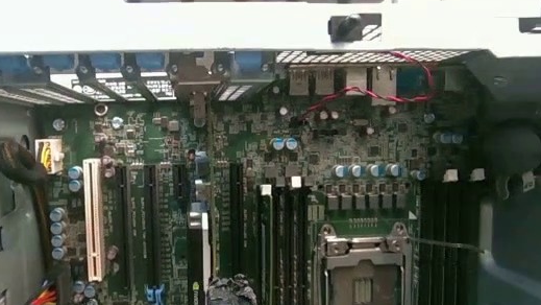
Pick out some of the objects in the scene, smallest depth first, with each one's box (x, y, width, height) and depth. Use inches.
- white PCI slot: [82, 159, 22, 122]; 11.2 in
- blue capacitor: [68, 166, 14, 14]; 11.4 in
- blue capacitor: [68, 180, 14, 12]; 11.4 in
- blue capacitor: [49, 207, 17, 15]; 11.4 in
- blue capacitor: [50, 221, 17, 14]; 11.4 in
- black RAM slot: [115, 166, 17, 124]; 11.5 in
- black RAM slot: [229, 163, 19, 113]; 11.6 in
- blue capacitor: [333, 165, 16, 13]; 11.7 in
- blue capacitor: [367, 163, 19, 15]; 11.7 in
- black RAM slot: [144, 165, 18, 121]; 11.8 in

